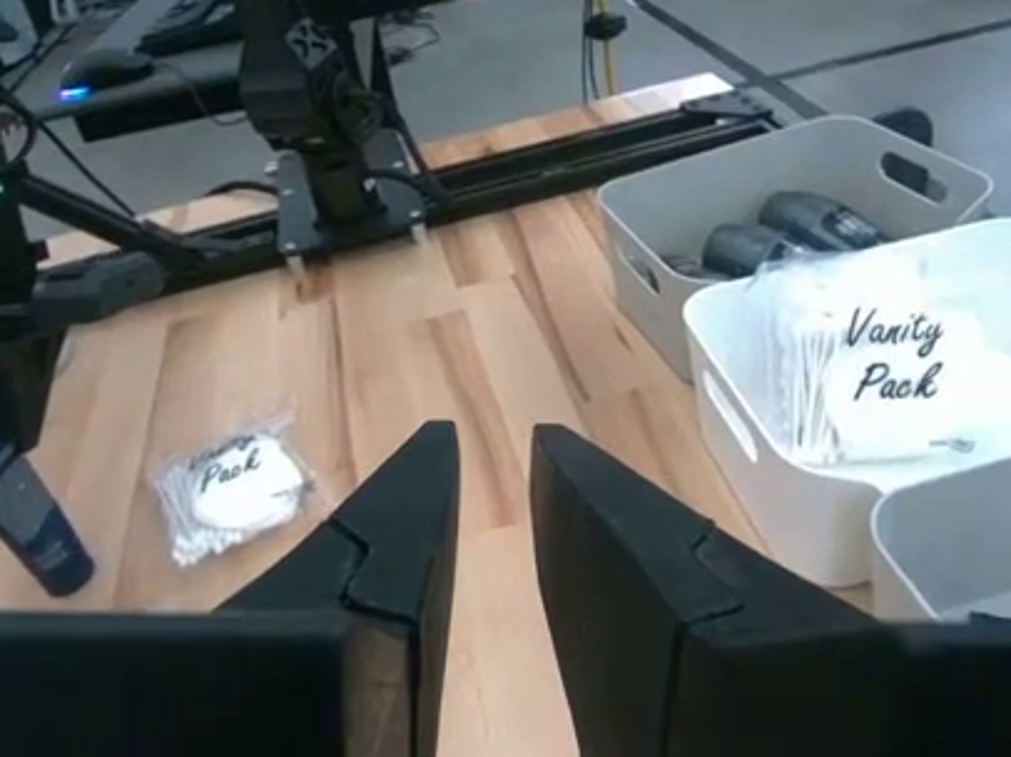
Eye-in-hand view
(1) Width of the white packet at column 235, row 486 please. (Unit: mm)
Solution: 85 mm
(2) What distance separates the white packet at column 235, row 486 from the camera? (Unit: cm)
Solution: 44.9 cm
